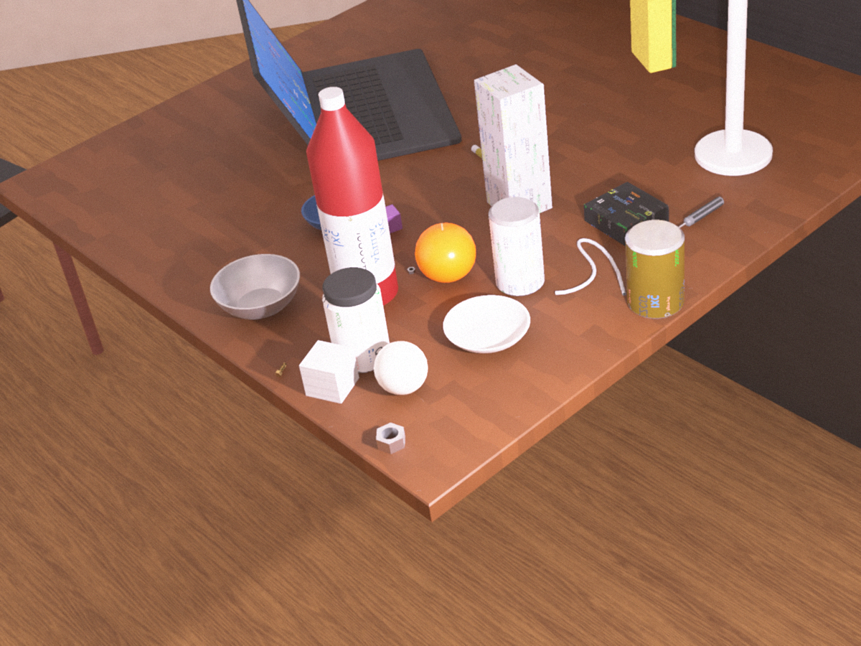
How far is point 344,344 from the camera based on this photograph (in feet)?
5.577

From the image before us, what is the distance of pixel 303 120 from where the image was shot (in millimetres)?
2114

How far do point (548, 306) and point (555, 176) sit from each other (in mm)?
314

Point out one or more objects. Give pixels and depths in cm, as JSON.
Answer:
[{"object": "can", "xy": [516, 245], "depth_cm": 176.1}, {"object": "screwdriver", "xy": [703, 212], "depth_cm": 190.0}]

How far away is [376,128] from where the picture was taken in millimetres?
2181

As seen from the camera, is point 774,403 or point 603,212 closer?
point 603,212

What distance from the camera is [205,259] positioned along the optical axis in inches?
77.62

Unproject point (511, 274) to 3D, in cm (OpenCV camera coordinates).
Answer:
(10.7, -6.4, 179.3)

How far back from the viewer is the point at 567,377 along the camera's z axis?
1.680 m

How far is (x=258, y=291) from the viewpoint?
1889mm

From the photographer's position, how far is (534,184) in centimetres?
193.1

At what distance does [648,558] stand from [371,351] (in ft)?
3.164

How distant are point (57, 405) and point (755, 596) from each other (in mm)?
1552

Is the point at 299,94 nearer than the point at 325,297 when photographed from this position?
No

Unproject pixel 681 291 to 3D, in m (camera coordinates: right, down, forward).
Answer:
(0.324, -0.041, 1.737)

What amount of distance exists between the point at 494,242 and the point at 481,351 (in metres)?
0.160

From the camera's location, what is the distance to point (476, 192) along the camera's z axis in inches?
79.80

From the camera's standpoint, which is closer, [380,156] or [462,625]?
[380,156]
